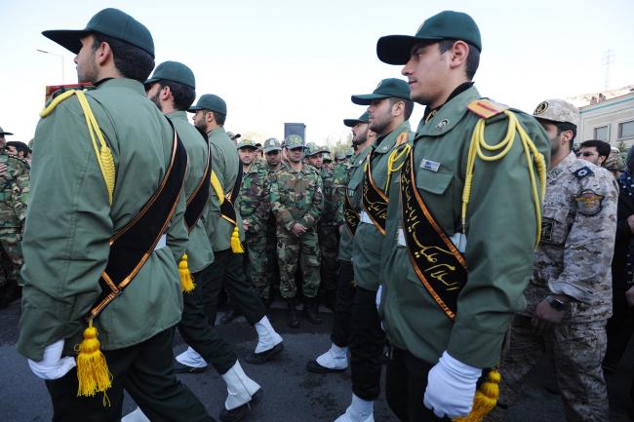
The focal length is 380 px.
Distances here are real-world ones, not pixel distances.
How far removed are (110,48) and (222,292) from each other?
4.21m

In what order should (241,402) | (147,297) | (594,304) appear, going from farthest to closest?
(241,402) > (594,304) > (147,297)

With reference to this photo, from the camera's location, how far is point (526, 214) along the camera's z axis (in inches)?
46.9

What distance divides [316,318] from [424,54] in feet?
13.0

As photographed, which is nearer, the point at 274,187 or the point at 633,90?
the point at 274,187

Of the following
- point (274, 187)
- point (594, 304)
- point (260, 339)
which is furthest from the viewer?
point (274, 187)

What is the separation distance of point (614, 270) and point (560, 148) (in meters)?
1.88

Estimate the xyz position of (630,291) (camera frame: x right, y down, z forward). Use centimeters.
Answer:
(236, 61, 285)

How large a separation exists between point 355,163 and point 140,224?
7.42 feet

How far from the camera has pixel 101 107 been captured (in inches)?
57.7

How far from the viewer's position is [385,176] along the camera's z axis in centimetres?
267

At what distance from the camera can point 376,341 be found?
252 centimetres

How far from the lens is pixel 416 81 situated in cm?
165

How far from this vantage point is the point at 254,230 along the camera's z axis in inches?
207

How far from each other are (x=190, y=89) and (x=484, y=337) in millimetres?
2529

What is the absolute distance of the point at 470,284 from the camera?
48.2 inches

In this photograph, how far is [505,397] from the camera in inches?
98.1

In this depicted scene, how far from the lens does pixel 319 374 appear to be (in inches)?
139

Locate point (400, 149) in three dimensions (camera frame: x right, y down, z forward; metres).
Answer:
(0.55, -0.40, 2.49)

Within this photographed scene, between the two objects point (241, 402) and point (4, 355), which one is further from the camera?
point (4, 355)

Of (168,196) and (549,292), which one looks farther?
(549,292)

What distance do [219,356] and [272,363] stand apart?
3.77ft

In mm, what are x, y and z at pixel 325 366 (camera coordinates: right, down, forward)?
(78, 1466, 3549)
